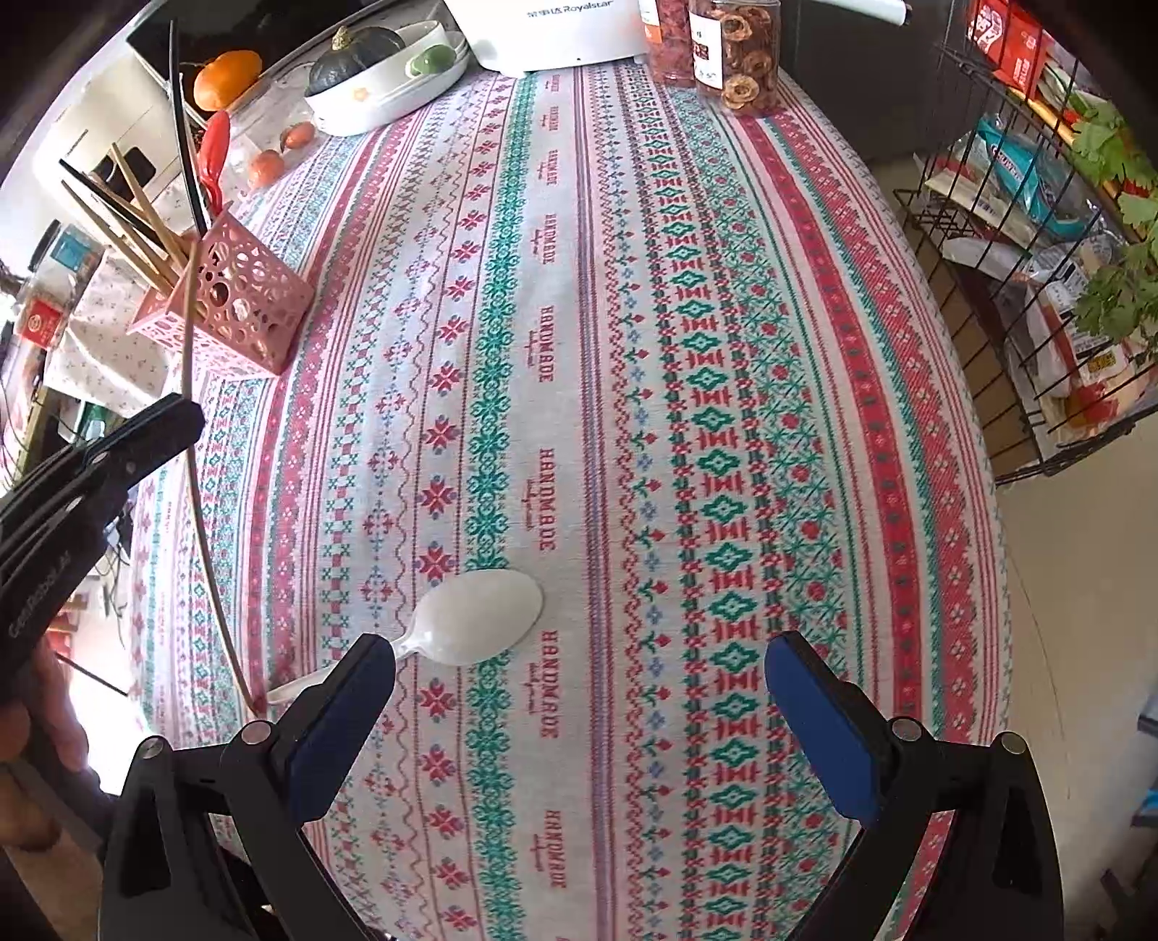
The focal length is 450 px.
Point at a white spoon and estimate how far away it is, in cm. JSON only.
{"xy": [476, 615], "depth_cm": 16.5}
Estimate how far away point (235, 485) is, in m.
0.22
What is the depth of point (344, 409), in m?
0.21
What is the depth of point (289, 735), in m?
0.06
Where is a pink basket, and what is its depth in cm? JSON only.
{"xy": [251, 302], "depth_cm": 18.8}
